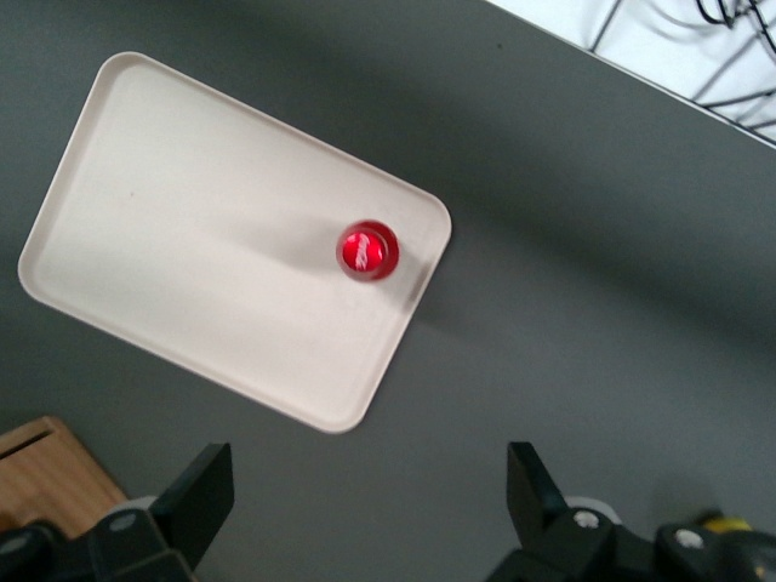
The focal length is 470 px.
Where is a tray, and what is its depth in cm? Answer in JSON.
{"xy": [192, 218], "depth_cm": 47.5}
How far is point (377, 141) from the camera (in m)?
0.47
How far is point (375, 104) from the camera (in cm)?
47.2
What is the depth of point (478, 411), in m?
0.50
